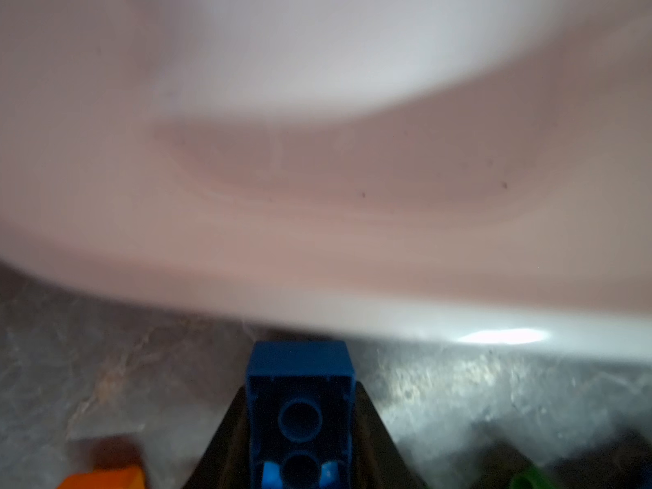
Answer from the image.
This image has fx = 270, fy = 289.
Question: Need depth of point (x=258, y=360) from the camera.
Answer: It's about 8.4 centimeters away.

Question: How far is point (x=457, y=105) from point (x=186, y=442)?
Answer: About 15.3 centimeters.

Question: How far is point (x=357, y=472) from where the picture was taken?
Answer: Roughly 7.8 centimeters from the viewpoint.

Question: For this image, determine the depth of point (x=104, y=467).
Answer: Approximately 10.7 centimeters.

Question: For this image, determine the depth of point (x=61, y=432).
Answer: Around 10.5 centimeters.

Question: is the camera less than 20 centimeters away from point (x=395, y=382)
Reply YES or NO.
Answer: YES

